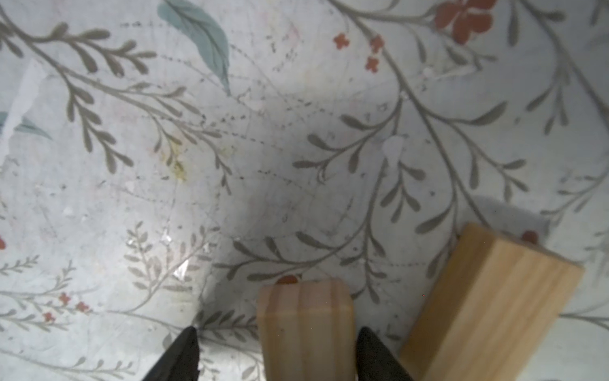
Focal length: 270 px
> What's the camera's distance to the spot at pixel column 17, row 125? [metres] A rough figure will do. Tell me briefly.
The z-distance from the camera to the spot at pixel column 17, row 125 is 0.07 m.
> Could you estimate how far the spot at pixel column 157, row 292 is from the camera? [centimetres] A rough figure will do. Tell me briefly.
The spot at pixel column 157, row 292 sits 9 cm from the camera.
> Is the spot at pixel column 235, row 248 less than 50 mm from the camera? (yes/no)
No.
